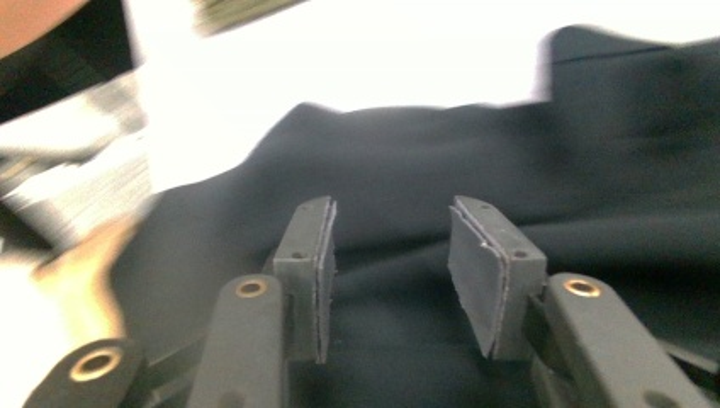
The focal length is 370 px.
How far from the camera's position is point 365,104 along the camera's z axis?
0.21 m

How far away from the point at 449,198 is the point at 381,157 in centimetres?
4.2

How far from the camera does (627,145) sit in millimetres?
184

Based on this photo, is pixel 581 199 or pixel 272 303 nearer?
pixel 272 303

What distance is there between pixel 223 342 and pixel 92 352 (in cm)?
2.2

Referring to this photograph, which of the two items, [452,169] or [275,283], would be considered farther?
[452,169]

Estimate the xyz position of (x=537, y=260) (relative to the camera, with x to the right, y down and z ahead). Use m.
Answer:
(0.036, 0.012, 0.074)

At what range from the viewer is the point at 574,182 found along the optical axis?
0.18 meters

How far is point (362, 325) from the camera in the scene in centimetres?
16.8

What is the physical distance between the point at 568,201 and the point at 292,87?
15.9 centimetres

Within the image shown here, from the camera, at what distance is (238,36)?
0.24 metres

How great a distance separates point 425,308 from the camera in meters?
0.17

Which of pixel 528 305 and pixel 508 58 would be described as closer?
pixel 528 305

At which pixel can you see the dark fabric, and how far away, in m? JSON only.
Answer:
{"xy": [408, 153], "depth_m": 0.197}

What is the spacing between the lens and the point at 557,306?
6.5cm

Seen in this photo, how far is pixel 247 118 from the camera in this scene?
21.3 centimetres

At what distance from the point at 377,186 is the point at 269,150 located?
0.211ft

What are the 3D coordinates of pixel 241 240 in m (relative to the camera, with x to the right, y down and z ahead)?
(-0.060, 0.019, 0.188)
